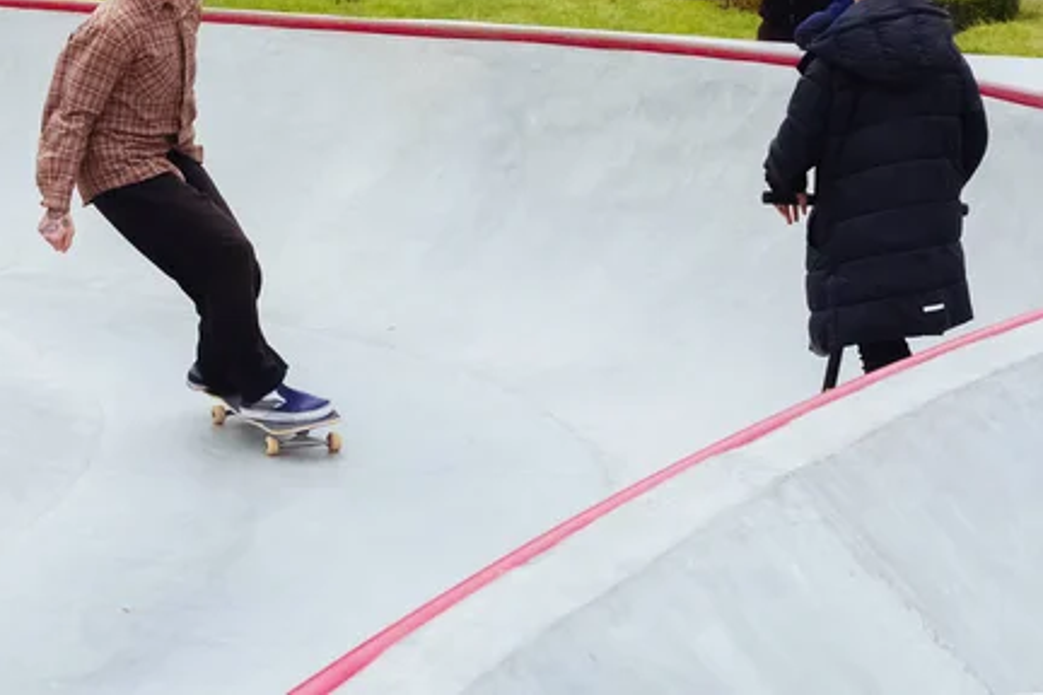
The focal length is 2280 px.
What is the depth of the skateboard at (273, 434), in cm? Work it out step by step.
Edge pixels: (213, 425), (342, 438)
Real size ≈ 38.5 cm
Apparent size = √((342 - 213)² + (438 - 425)²) = 130 px
Distance = focal length × real size / apparent size = 2280 × 38.5 / 130 = 675.2 cm
